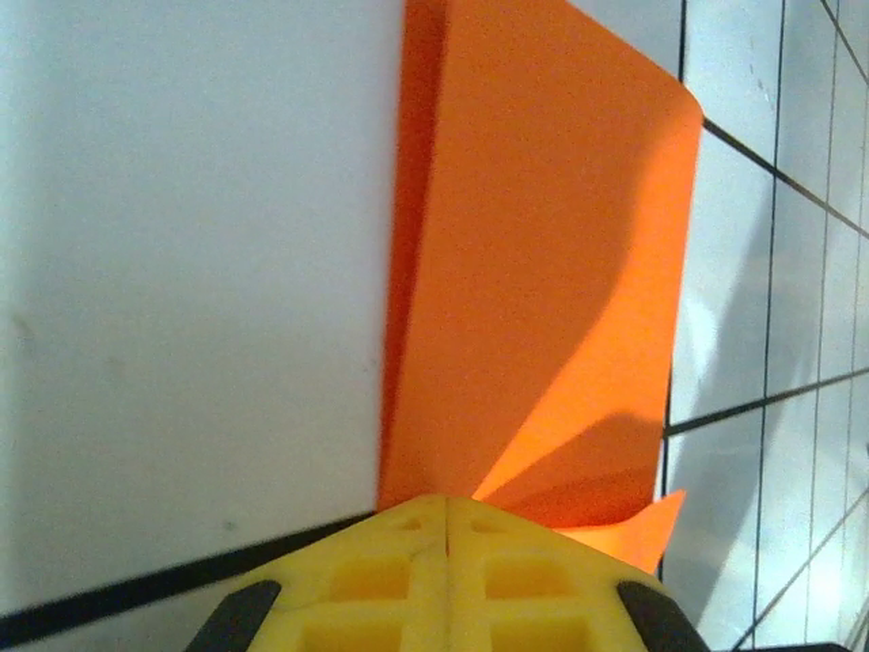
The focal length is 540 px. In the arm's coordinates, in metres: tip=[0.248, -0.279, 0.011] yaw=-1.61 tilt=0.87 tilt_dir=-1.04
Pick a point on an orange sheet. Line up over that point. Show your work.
Orange sheet: pixel (547, 141)
Spot straight below the gripper: (424, 518)
Offset right in the picture ≈ 0.031 m
Offset up in the picture ≈ 0.072 m
Picture right, in the arm's axes = (cos(yaw), sin(yaw)) = (cos(-1.61), sin(-1.61)) = (-0.039, -0.999)
Picture up, in the arm's axes = (-sin(yaw), cos(yaw)) = (0.999, -0.039)
Move = offset right × picture right + offset up × picture up = 0.031 × (-0.039, -0.999) + 0.072 × (0.999, -0.039) = (0.071, -0.034) m
Target = tip + move = (0.248, -0.279) + (0.071, -0.034) = (0.319, -0.313) m
Length of the move = √(0.071² + (-0.034)²) = 0.079 m
Lined up already (within 0.02 m)? 0.079 ≥ 0.02, so no
